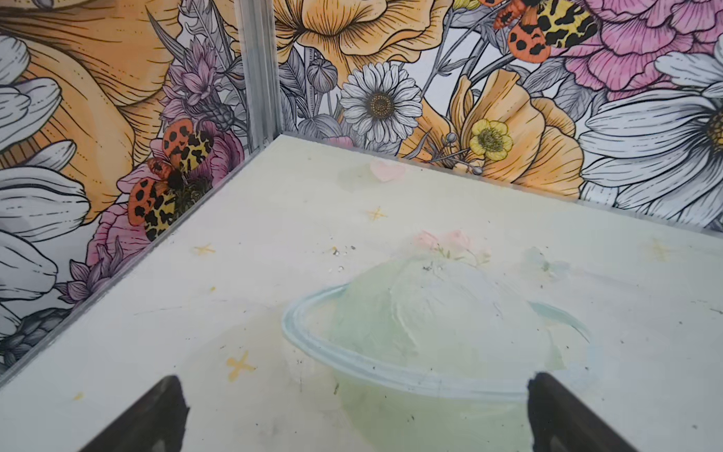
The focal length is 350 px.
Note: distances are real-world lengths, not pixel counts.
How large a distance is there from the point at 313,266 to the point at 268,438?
0.15 m

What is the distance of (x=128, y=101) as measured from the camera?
0.35 metres

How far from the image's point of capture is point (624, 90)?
1.343 ft

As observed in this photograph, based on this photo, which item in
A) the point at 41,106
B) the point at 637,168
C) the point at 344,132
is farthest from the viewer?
the point at 344,132

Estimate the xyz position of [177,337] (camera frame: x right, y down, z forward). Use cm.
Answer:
(-15.4, 8.6, 30.1)

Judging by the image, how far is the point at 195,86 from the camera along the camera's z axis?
43.5 cm

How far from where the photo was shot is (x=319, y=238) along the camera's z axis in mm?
394

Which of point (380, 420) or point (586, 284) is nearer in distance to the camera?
point (380, 420)

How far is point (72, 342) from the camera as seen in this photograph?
29.2 cm

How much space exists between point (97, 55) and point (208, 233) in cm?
18.9

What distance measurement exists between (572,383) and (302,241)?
0.902 ft

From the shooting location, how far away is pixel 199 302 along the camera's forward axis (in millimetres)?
326

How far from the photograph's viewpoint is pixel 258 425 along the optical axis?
0.26 meters

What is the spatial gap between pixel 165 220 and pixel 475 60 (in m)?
0.45

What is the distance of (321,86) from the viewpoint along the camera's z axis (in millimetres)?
539

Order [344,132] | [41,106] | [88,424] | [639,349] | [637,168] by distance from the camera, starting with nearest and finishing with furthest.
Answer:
1. [88,424]
2. [41,106]
3. [639,349]
4. [637,168]
5. [344,132]

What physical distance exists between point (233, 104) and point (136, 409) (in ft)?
1.65

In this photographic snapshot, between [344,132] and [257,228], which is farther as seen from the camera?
[344,132]

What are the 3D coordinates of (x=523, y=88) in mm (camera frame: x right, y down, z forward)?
(210, -168, 443)

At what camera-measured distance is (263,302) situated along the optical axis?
0.33 meters

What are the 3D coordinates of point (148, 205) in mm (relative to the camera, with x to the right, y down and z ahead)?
(-255, -24, 417)

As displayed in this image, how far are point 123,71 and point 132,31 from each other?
1.51 inches

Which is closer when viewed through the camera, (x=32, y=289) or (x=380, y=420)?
(x=380, y=420)
